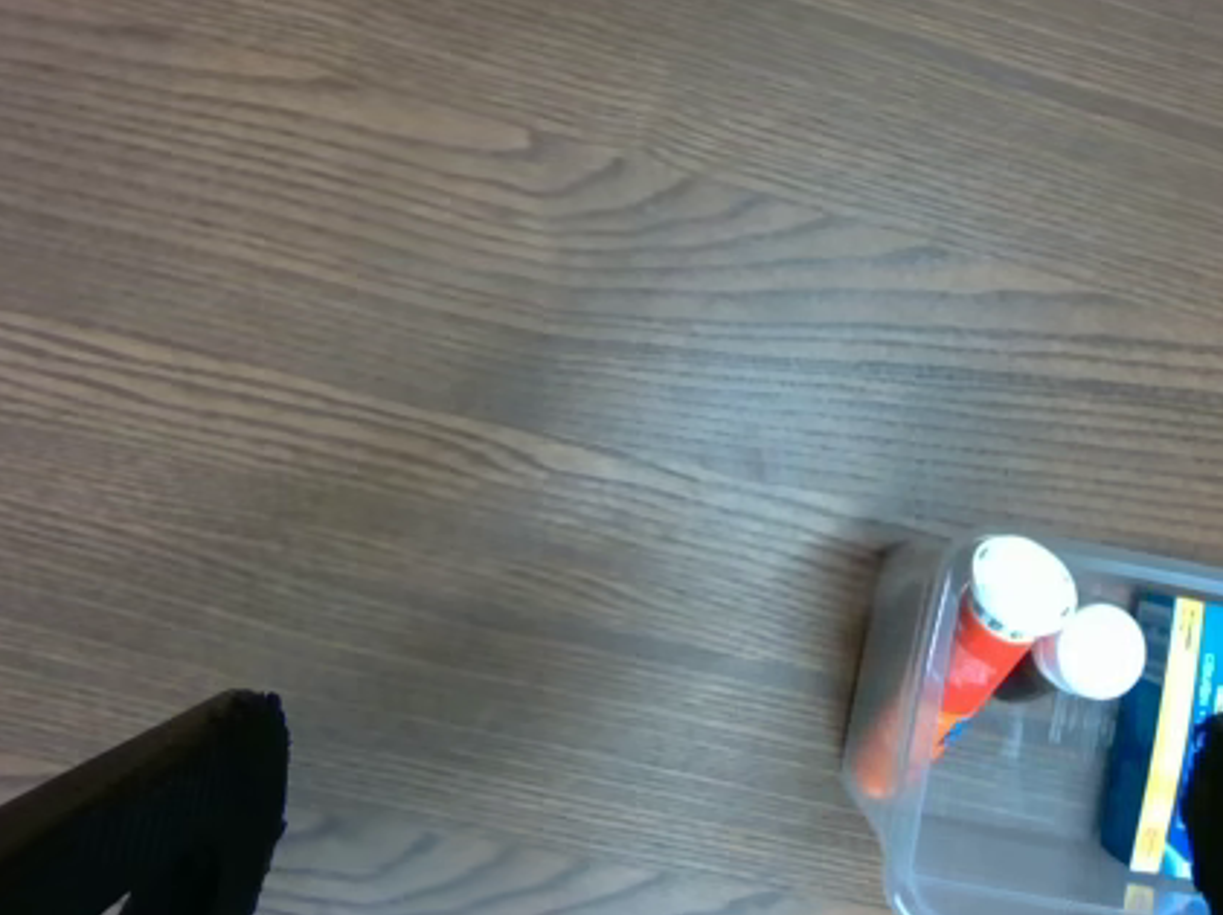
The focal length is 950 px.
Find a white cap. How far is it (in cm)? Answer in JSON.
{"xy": [1093, 655], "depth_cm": 29.4}
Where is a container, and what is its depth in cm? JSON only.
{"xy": [983, 817], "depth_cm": 40.3}
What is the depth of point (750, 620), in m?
0.39
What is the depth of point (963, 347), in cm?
41.7
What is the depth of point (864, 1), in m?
0.42
